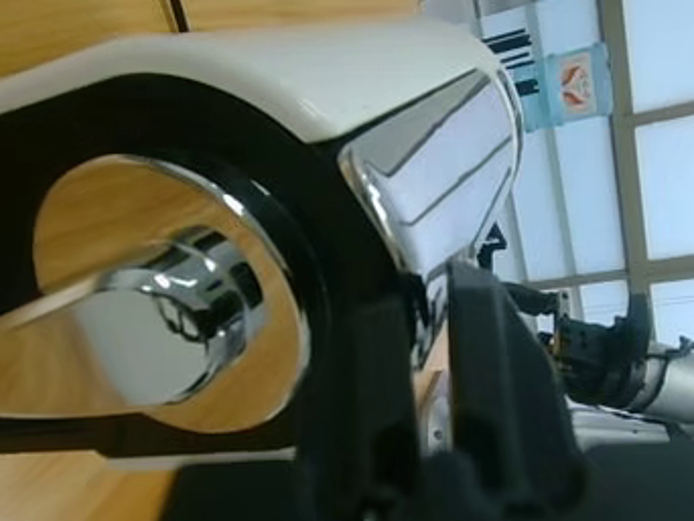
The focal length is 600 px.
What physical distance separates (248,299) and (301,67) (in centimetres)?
4.7

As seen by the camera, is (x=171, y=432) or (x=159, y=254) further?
(x=171, y=432)

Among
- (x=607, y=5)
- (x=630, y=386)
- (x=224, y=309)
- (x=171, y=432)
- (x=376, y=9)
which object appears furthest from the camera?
(x=607, y=5)

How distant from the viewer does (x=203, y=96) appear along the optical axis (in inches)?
4.80

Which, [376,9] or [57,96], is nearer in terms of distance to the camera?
[57,96]

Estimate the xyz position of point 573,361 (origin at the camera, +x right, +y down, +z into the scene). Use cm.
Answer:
(18.0, 8.0, 45.8)

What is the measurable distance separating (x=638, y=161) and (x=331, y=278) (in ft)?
8.38

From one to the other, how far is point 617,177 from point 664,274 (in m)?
0.48

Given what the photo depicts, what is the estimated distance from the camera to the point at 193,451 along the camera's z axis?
164 millimetres

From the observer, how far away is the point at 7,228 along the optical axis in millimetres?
151

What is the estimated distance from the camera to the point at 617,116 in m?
2.33

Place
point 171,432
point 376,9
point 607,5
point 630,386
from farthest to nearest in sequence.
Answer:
point 607,5 > point 376,9 > point 630,386 > point 171,432

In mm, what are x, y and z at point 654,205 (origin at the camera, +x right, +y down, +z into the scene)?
(1264, -232, 2391)

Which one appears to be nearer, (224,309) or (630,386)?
(224,309)

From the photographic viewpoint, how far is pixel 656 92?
225.7cm

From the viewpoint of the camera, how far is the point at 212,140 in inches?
4.88

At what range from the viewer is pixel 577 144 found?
2427mm

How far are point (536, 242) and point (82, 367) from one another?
2668 millimetres

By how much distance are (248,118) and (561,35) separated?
250.6cm

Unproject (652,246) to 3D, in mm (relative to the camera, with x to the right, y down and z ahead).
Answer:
(1296, -67, 2451)

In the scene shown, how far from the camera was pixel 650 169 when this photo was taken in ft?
7.71

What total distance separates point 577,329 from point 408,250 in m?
0.39

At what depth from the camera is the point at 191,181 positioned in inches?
4.68
